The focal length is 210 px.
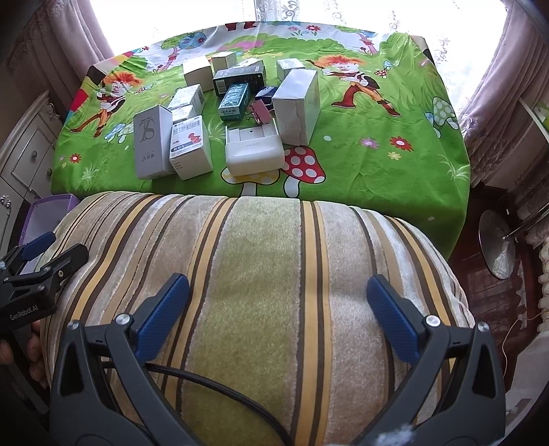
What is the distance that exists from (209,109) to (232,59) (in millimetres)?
169

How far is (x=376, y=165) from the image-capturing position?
0.744 ft

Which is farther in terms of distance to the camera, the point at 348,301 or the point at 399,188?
the point at 399,188

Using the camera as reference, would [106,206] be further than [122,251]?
Yes

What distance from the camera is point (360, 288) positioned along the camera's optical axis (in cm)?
10.9

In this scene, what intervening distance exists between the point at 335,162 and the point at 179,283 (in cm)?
20.2

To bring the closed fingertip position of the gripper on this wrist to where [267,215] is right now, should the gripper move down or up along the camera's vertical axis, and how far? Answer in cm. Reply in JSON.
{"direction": "up", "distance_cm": 3.5}

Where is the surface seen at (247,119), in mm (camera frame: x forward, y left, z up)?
(278, 43, 133)

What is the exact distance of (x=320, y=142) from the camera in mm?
249

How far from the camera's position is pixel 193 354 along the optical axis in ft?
0.264

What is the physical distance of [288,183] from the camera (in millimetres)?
221

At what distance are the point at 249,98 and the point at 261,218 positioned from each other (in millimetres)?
239

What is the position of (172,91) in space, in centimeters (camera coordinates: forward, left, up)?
(35.7, 22.7, 26.1)

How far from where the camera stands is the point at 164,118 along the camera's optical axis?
0.684 ft

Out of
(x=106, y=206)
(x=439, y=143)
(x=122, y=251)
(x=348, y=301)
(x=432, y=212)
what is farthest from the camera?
(x=439, y=143)

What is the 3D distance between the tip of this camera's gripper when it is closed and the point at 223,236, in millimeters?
43

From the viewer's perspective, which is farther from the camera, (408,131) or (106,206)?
(408,131)

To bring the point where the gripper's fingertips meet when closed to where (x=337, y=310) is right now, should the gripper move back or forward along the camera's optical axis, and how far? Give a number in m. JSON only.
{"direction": "back", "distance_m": 0.031}

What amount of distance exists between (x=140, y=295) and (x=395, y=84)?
488mm

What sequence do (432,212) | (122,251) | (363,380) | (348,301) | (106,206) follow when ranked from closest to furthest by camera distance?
(363,380), (348,301), (122,251), (106,206), (432,212)

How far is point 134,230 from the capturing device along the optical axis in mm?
139

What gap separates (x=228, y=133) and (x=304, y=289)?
0.216m

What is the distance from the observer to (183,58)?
474 mm

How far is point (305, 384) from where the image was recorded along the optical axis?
2.78 inches

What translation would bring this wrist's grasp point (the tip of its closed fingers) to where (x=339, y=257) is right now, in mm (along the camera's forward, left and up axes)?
(-6, -36, 9)

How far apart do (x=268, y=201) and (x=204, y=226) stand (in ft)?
0.181

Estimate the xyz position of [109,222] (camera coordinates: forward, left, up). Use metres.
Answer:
(0.144, 0.150, -0.008)
